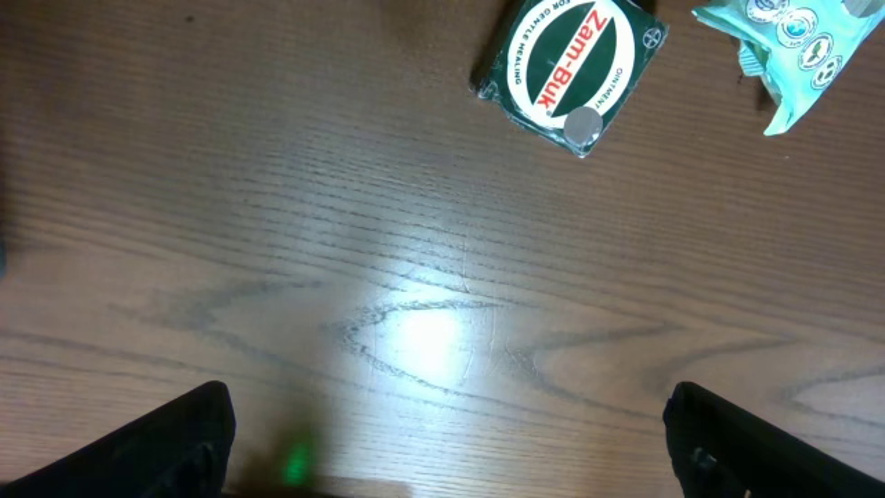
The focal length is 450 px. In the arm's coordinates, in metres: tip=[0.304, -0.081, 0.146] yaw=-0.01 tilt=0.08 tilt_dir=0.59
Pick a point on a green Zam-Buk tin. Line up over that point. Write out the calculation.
Green Zam-Buk tin: pixel (578, 46)
Spot straight below the gripper: (426, 193)
Offset right in the image ≈ 0.063 m
Offset up in the image ≈ 0.073 m
Image right, in the arm's axes = (cos(yaw), sin(yaw)) = (cos(-0.01), sin(-0.01)) = (1.000, -0.010)
Image up, in the arm's axes = (-sin(yaw), cos(yaw)) = (0.010, 1.000)
Move = offset right · image right + offset up · image up = 0.063 · (1.000, -0.010) + 0.073 · (0.010, 1.000) = (0.064, 0.072) m
New position = tip + move = (0.304, -0.081) + (0.064, 0.072) = (0.368, -0.009) m
Distance to move = √(0.064² + 0.072²) = 0.096 m
Lined up before moving (within 0.02 m)? 0.096 ≥ 0.02, so no
